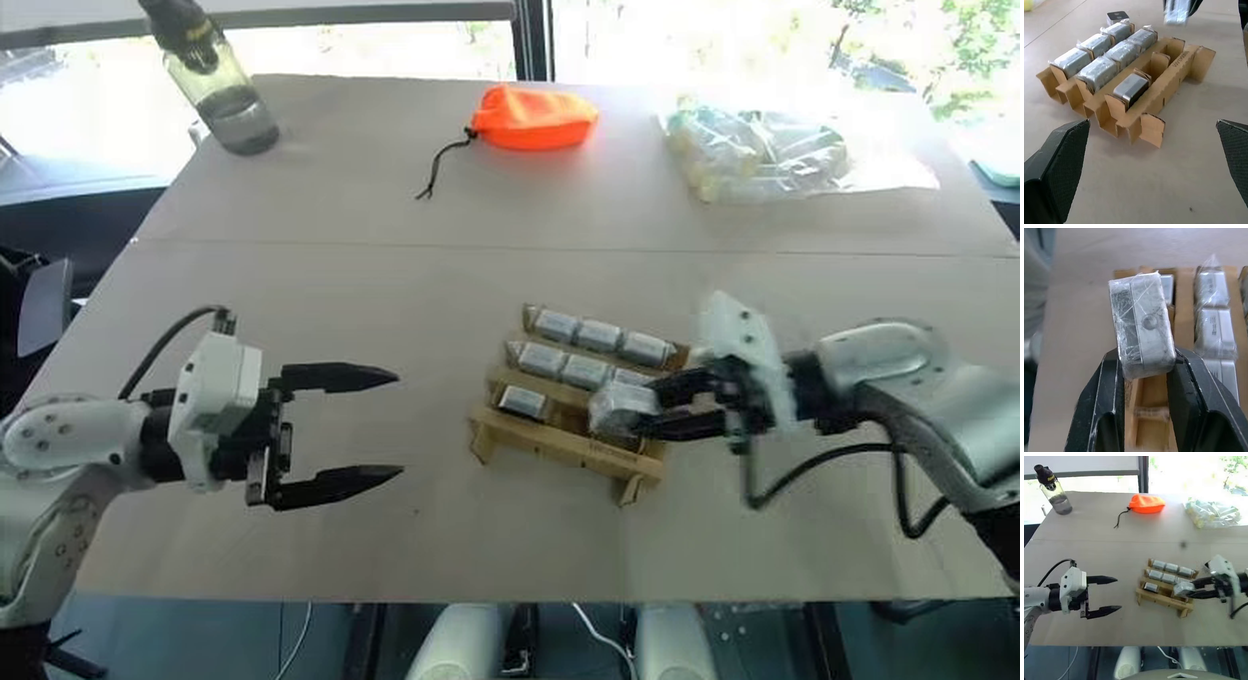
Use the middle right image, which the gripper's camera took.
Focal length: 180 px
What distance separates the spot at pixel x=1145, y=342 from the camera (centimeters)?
7.7
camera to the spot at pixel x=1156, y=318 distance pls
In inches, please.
3.2
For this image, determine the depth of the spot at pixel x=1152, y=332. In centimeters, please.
7.9
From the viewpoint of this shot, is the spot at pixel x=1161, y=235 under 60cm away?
yep
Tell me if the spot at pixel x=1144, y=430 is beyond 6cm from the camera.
yep
